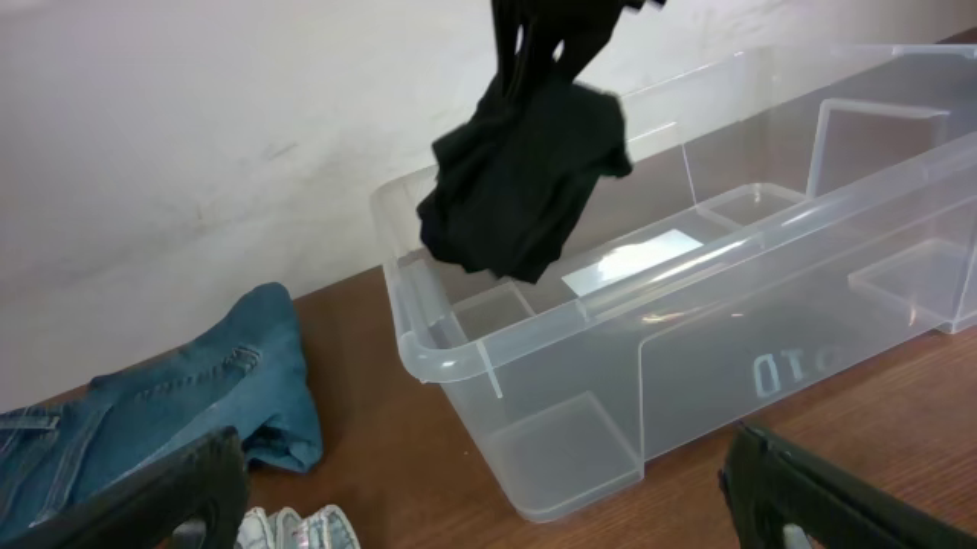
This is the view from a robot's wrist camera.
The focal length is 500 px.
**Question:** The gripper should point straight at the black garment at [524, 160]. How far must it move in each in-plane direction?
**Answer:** Needs 0.019 m to the right and 0.010 m up to point at the black garment at [524, 160].

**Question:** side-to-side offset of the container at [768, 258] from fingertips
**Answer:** Approximately 0.135 m to the right.

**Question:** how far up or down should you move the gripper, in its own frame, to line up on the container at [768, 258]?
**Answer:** The up/down move of the end effector in its own frame that lines it up with the container at [768, 258] is 0.026 m down.

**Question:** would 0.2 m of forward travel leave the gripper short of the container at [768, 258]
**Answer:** No

